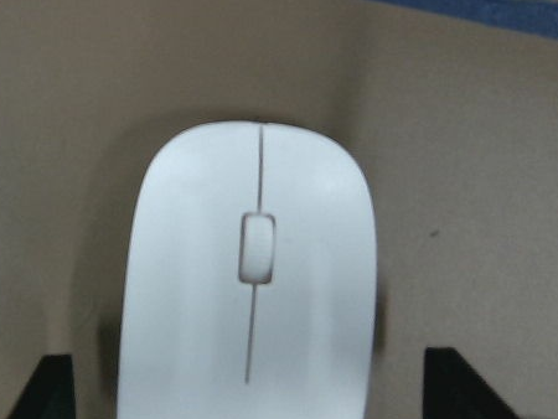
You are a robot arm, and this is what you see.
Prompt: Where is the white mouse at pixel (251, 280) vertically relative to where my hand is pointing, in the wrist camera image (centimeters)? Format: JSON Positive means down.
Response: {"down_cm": -3}

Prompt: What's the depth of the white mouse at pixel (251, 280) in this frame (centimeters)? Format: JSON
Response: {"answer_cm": 13}

